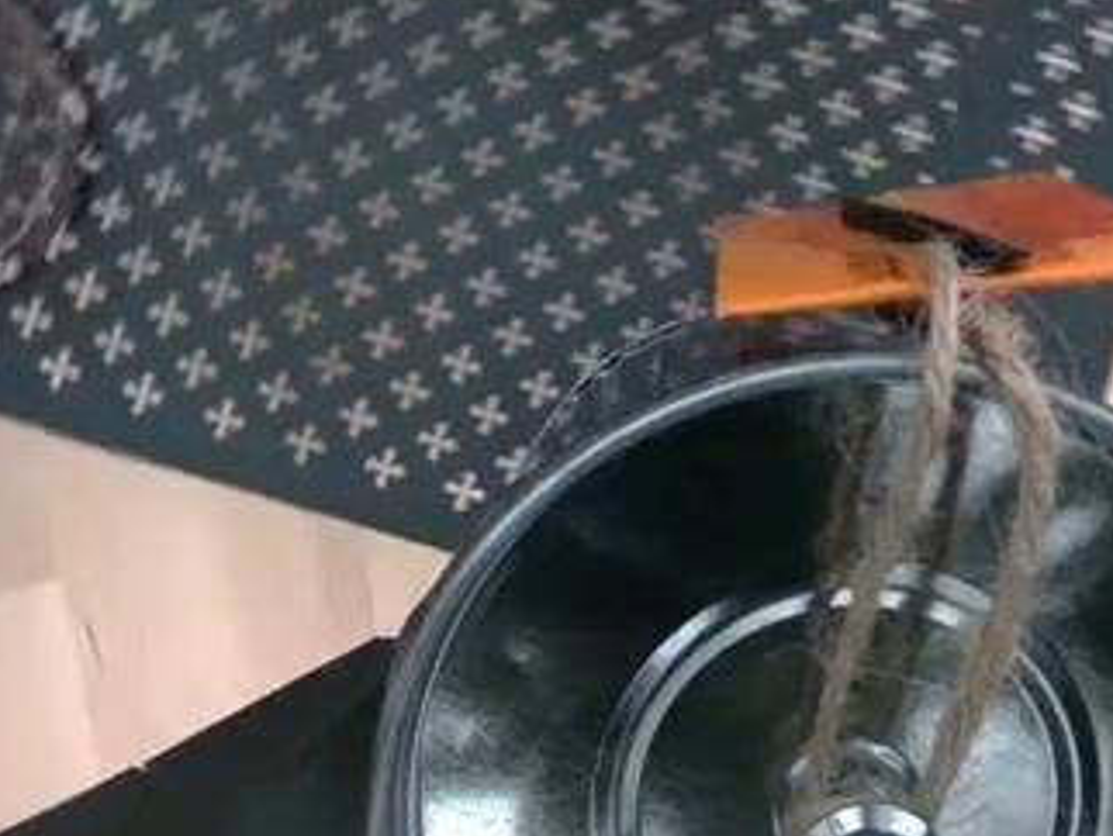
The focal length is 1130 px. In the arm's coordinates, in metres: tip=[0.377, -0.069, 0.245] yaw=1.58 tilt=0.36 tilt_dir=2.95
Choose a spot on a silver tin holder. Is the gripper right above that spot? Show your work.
Silver tin holder: pixel (858, 758)
Where the gripper would land: (834, 672)
Offset right in the picture ≈ -0.002 m
Offset up in the picture ≈ -0.003 m
Picture right, in the arm's axes = (cos(yaw), sin(yaw)) = (cos(1.58), sin(1.58)) = (-0.009, 1.000)
Picture up, in the arm's axes = (-sin(yaw), cos(yaw)) = (-1.000, -0.009)
Move = offset right * picture right + offset up * picture up = -0.002 * (-0.009, 1.000) + (-0.003) * (-1.000, -0.009) = (0.003, -0.002) m
Target = tip + move = (0.377, -0.069) + (0.003, -0.002) = (0.380, -0.071) m
Length of the move = sqrt(0.003^2 + (-0.002)^2) = 0.004 m
Lined up (within 0.02 m)? 0.004 < 0.02, so yes
